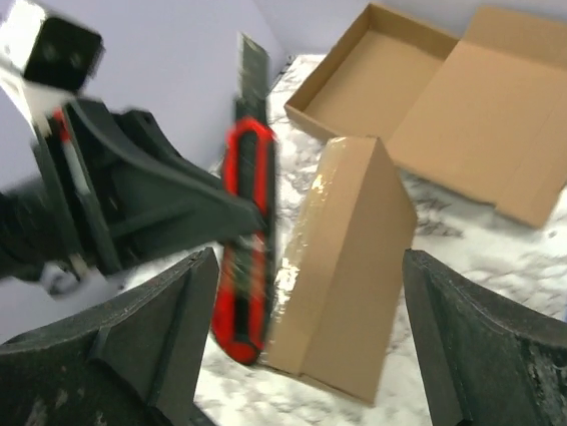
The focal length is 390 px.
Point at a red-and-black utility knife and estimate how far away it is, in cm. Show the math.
Pixel: (243, 303)
Edges: (239, 361), (260, 47)
Apparent size = √((260 − 239)² + (361 − 47)²) = 315 px
Physical size ≈ 17.9 cm
Distance from the camera = focal length × physical size / apparent size = 390 × 17.9 / 315 = 22.2 cm
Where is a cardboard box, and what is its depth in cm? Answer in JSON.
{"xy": [491, 114], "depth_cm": 57.1}
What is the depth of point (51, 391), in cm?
6.1
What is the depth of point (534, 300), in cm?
44.8
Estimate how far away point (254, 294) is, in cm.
22.2
